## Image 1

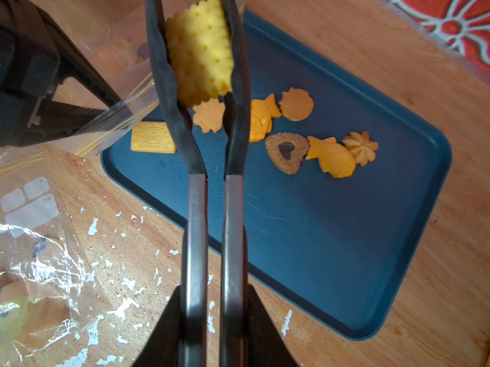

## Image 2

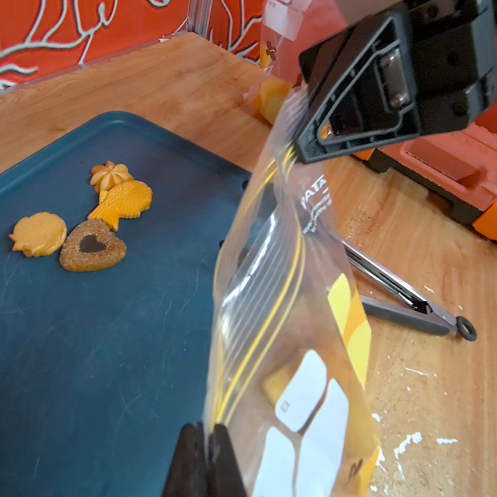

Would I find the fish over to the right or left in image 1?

Right.

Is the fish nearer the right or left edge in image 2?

Left.

